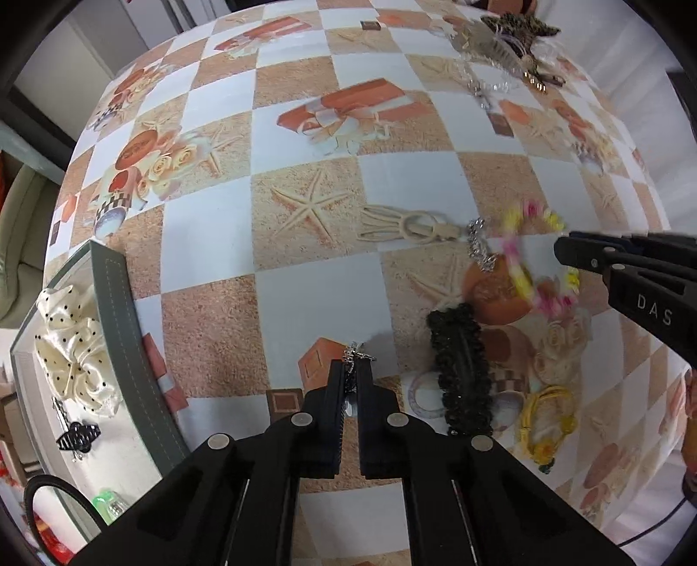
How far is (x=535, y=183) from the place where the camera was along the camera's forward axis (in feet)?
0.492

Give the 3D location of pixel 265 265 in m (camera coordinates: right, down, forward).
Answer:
(-0.046, -0.017, 0.139)

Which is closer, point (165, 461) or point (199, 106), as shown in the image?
point (165, 461)

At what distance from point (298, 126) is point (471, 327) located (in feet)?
0.537

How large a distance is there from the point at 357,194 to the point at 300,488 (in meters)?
0.172

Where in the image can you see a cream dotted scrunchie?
(72,348)

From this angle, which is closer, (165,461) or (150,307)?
(165,461)

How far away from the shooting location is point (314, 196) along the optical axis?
0.144m

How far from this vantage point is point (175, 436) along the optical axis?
11.9 centimetres

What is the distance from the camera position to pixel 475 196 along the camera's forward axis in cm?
14.7

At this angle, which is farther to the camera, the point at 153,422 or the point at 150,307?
the point at 150,307

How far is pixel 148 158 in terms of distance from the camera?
0.489 feet

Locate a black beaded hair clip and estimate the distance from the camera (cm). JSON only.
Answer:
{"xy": [459, 370], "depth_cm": 12.4}

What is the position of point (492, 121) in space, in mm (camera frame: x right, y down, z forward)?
(111, -139, 157)

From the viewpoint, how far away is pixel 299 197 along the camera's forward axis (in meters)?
0.144

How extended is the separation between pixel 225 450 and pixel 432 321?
0.352 feet

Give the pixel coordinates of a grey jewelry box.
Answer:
(115, 314)

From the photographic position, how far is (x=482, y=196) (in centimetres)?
14.7

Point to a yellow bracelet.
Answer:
(546,420)

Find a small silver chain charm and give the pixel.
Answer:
(358,354)

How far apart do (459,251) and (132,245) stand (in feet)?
0.707

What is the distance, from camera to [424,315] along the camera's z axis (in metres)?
0.137

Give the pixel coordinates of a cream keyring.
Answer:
(409,227)
